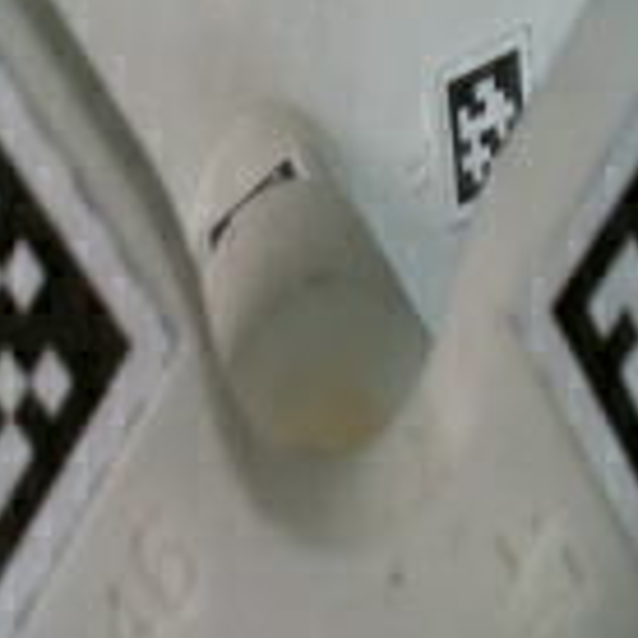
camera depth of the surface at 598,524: 69 mm.
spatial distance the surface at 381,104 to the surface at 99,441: 146 mm.
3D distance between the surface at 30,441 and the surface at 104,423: 6 mm.
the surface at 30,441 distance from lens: 60 mm.
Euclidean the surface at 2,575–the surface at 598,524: 54 mm.
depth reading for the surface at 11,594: 63 mm.
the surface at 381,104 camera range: 197 mm.
